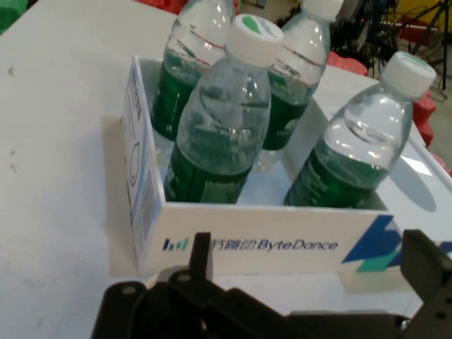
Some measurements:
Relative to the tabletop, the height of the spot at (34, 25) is 0 millimetres.
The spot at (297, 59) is 137 millimetres above the tabletop.
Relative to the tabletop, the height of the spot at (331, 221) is 71 millimetres.
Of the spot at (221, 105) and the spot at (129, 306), the spot at (129, 306) is higher.
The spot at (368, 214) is 82 millimetres above the tabletop.
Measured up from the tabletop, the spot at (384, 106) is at 159 millimetres.
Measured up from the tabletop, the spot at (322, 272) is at 0 millimetres.
